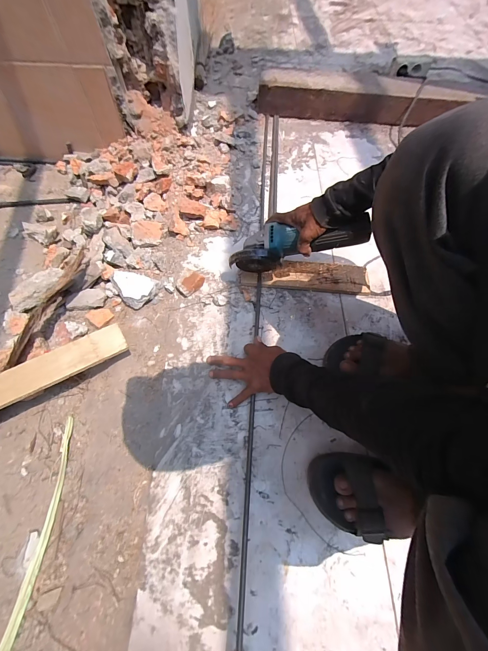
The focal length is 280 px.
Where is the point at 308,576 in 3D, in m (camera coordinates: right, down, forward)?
(0.097, 0.377, 0.418)

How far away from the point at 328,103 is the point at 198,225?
23.03 inches

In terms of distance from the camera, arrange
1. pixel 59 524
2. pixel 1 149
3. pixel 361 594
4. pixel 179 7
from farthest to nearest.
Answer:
pixel 1 149 > pixel 179 7 > pixel 59 524 > pixel 361 594

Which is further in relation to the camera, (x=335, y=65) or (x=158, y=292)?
(x=335, y=65)

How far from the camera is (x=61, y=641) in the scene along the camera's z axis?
0.398m

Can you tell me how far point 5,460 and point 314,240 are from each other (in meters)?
0.708

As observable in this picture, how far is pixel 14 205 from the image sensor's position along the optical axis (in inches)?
29.67

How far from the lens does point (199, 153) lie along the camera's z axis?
776 mm

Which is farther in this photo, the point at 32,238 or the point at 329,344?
the point at 32,238

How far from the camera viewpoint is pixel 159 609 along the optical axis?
0.397 meters

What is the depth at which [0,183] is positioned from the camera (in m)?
0.789

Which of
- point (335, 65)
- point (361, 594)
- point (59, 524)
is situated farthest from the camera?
point (335, 65)

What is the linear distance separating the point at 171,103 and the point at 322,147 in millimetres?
437

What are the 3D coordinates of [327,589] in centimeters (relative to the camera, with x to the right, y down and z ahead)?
(12.3, 39.1, 41.3)

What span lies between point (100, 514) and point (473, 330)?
0.608 m

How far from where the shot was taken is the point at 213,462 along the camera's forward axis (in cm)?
48.1

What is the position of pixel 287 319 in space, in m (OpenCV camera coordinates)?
(0.092, -0.014, 0.596)

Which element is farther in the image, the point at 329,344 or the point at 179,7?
the point at 179,7

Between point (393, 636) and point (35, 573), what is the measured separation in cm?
54.4

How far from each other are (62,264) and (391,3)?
1.841 metres

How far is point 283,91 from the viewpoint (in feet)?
2.719

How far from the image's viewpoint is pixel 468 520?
18.1 cm

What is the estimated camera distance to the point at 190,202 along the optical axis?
2.229ft
